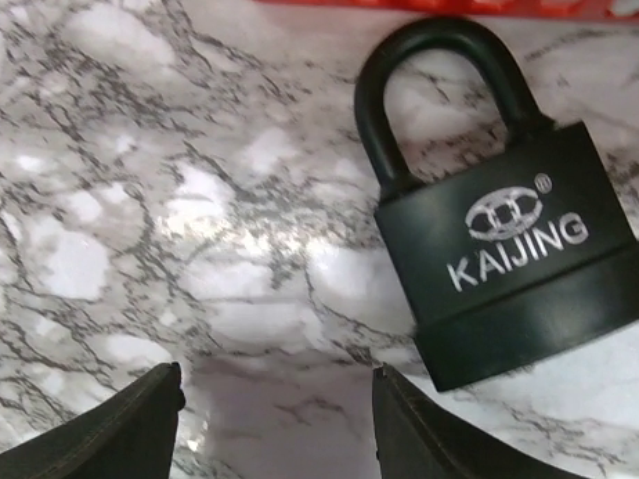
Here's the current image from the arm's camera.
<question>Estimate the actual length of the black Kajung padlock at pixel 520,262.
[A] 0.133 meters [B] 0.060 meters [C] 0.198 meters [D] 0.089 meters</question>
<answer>D</answer>
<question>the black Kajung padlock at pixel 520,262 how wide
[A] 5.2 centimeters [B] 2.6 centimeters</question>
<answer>A</answer>
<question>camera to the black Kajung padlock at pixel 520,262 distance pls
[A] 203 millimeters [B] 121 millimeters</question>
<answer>B</answer>
